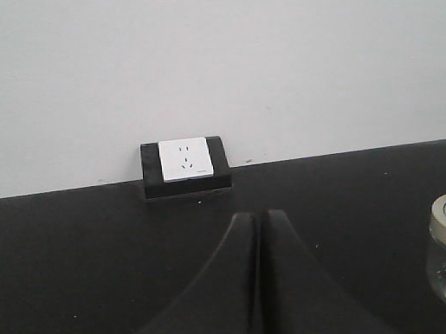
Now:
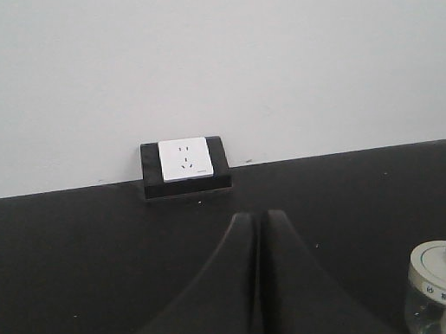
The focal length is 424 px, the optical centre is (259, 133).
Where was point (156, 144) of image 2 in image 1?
[156, 144]
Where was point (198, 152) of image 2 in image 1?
[198, 152]
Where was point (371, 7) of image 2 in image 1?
[371, 7]
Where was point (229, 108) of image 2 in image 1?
[229, 108]
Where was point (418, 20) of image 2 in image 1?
[418, 20]
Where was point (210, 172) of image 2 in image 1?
[210, 172]
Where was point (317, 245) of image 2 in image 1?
[318, 244]
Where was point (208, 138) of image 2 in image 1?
[208, 138]
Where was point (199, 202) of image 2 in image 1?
[199, 202]
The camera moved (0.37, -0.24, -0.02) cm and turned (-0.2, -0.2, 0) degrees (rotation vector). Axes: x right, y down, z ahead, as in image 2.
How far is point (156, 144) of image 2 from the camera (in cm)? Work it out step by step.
In image 1: (156, 144)
Lens distortion: small
Corrected for the turn = (156, 144) rotated by (0.2, 0.2, 0) degrees = (158, 143)
Shift in x = 158 - 156 = 2 px, too small to triangulate
Depth by eye ~ 78.0 cm
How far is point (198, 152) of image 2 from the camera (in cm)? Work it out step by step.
In image 1: (198, 152)
Lens distortion: small
Corrected for the turn = (198, 152) rotated by (0.2, 0.2, 0) degrees = (200, 151)
Shift in x = 200 - 198 = 2 px, too small to triangulate
Depth by eye ~ 77.5 cm
